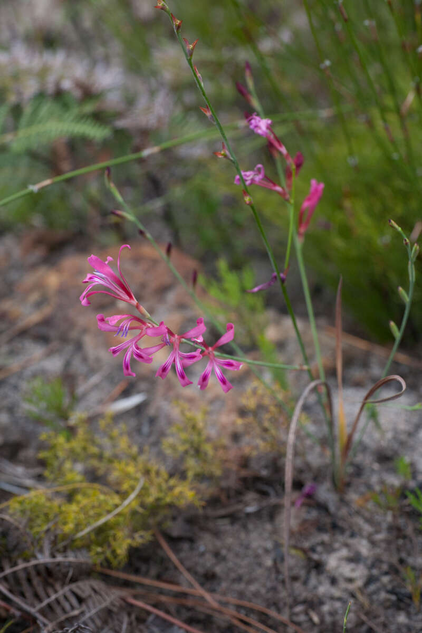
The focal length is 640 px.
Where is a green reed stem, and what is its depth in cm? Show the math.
Position in the image: (246, 189)
Endpoints: (168, 9), (309, 374)
Span in pixels = √((309 - 168)² + (374 - 9)²) = 391 px
Real span ≈ 16.4 cm
Depth = focal length × real span / span in pixels = 640 × 16.4 / 391 = 26.8 cm
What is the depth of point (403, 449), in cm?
39.2
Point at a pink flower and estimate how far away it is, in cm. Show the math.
Position in the image: (134, 339)
Endpoints: (97, 314), (152, 354)
Span in pixels = √((152 - 97)² + (354 - 314)²) = 68 px
Real span ≈ 2.8 cm
Depth = focal length × real span / span in pixels = 640 × 2.8 / 68 = 26.4 cm
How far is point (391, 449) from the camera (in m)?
0.394
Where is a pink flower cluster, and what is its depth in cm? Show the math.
Position in the image: (153, 330)
Endpoints: (83, 279), (231, 387)
Span in pixels = √((231 - 83)² + (387 - 279)²) = 183 px
Real span ≈ 7.5 cm
Depth = focal length × real span / span in pixels = 640 × 7.5 / 183 = 26.2 cm
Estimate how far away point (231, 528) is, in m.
0.375
